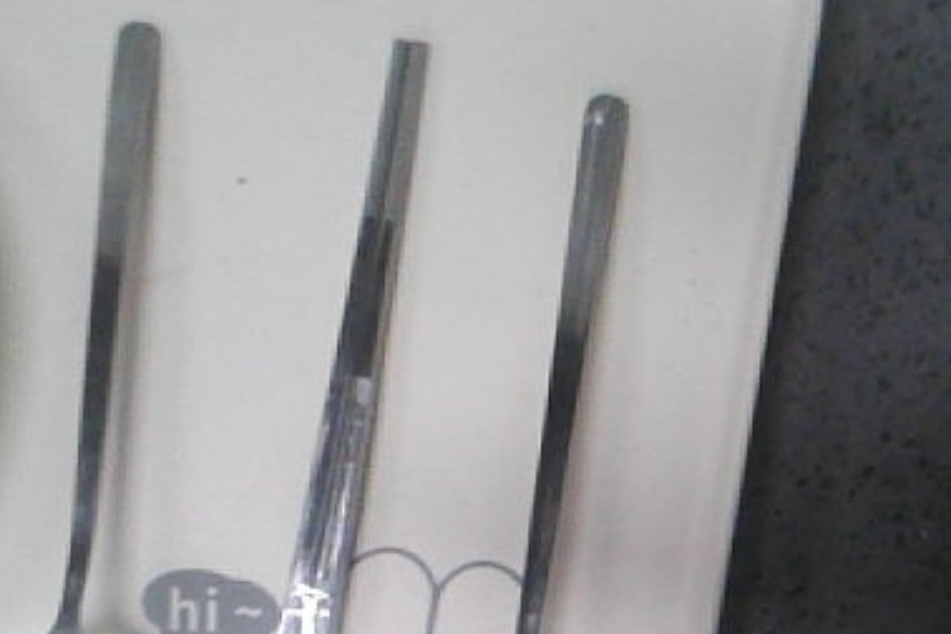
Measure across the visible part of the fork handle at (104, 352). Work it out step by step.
Real span ≈ 13.7 cm
Edge pixels: (75, 623), (140, 23)
Span in the image = √((140 − 75)² + (623 − 23)²) = 604 px
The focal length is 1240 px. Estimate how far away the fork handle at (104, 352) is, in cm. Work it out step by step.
Distance from the camera = focal length × real span ÷ span in the image = 1240 × 13.7 ÷ 604 = 28.1 cm
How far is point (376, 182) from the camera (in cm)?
28.0
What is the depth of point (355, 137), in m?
0.282
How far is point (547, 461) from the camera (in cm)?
27.6
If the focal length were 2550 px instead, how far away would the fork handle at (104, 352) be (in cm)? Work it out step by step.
Distance from the camera = focal length × real span ÷ span in the image = 2550 × 13.7 ÷ 604 = 57.8 cm
